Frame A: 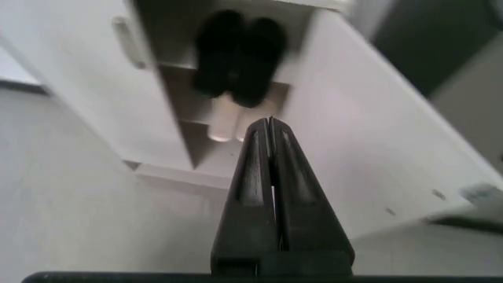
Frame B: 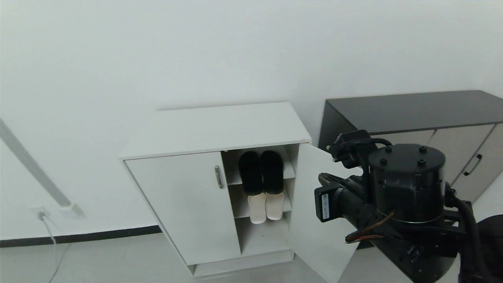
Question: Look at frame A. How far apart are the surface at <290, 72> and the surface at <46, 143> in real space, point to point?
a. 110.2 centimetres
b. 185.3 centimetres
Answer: a

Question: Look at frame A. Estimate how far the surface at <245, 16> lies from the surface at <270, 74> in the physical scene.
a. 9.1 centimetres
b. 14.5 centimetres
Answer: b

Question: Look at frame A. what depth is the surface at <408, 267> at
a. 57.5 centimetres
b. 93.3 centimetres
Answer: b

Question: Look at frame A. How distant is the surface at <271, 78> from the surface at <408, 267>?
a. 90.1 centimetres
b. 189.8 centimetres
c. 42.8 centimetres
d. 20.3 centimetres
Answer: a

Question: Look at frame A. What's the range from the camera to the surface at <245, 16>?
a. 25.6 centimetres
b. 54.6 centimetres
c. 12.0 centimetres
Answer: b

